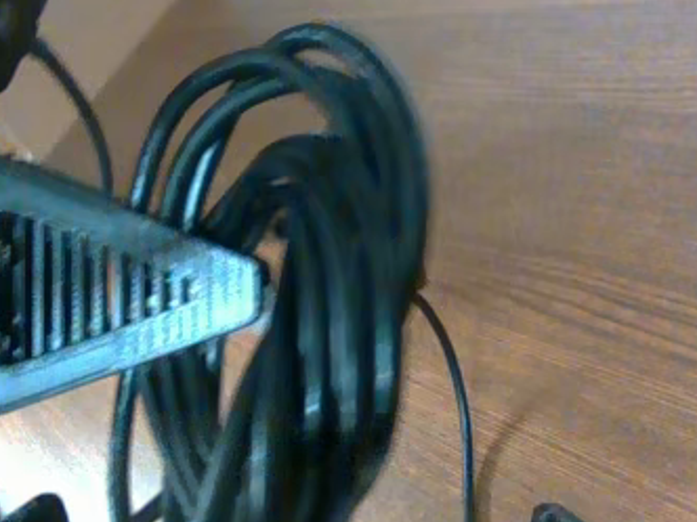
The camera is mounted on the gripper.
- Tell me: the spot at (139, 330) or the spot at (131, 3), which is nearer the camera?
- the spot at (139, 330)
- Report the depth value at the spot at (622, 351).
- about 380 mm
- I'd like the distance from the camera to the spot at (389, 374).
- about 113 mm
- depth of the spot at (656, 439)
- about 345 mm
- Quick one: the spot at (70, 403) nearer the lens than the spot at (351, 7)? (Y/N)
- Y
